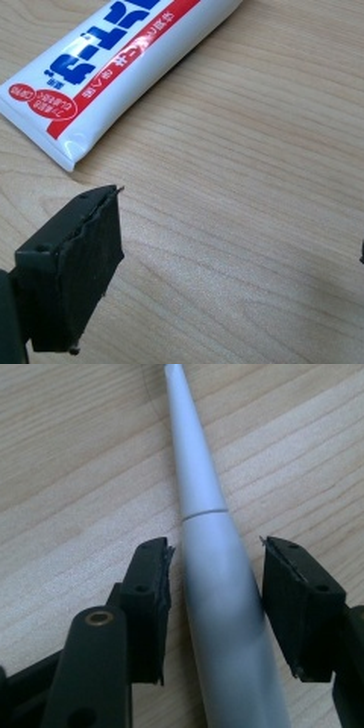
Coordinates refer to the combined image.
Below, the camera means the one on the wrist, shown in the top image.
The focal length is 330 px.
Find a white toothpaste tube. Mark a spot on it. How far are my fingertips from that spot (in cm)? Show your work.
Where the fingertips would meet: pixel (238, 207), depth ≈ 11.2 cm
White toothpaste tube: pixel (112, 58), depth ≈ 14.3 cm
Forward = object depth - fingertip depth = 14.3 - 11.2 = 3.1 cm
Right of the fingertips ≈ -5.2 cm
Down from the fingertips ≈ -6.2 cm
Straight-line distance = √(forward² + right² + down²) = √(3.1² + (-5.2)² + (-6.2)²) = 8.7 cm
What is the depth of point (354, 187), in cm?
13.7
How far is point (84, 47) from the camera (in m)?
0.146
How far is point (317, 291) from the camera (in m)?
0.117
